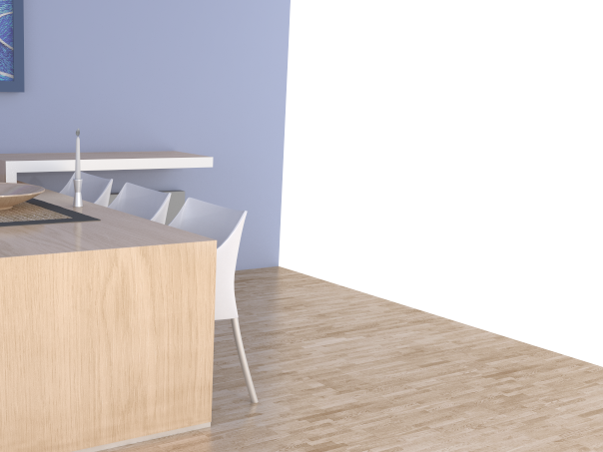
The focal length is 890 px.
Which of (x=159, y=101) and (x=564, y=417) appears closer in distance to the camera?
(x=564, y=417)

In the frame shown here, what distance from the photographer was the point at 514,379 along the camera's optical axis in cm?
410

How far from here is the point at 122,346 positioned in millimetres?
3023

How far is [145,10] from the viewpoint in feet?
17.9

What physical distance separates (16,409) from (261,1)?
151 inches

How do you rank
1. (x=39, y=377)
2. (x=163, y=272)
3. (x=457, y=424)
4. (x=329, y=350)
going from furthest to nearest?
(x=329, y=350)
(x=457, y=424)
(x=163, y=272)
(x=39, y=377)

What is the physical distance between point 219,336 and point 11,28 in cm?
209

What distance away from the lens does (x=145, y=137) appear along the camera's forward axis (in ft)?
18.3

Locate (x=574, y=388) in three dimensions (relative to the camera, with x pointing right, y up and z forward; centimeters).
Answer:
(121, -72, 403)

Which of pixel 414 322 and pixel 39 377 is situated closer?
pixel 39 377

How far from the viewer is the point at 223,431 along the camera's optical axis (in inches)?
129

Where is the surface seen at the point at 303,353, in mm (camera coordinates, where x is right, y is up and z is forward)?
(11, -623, 4310)

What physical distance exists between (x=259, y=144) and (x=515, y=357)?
8.10ft

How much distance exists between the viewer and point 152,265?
3051 millimetres

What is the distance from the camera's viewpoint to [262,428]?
10.9ft

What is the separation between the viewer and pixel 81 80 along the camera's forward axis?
525 centimetres

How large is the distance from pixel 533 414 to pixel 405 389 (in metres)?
0.53

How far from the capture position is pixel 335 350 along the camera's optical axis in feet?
14.4

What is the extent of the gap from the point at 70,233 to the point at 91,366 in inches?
20.5

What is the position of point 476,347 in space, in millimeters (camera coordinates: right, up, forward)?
(888, -622, 4584)

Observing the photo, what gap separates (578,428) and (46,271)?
214 cm

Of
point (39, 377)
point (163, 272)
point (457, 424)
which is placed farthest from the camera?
point (457, 424)

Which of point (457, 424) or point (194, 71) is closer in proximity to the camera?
point (457, 424)
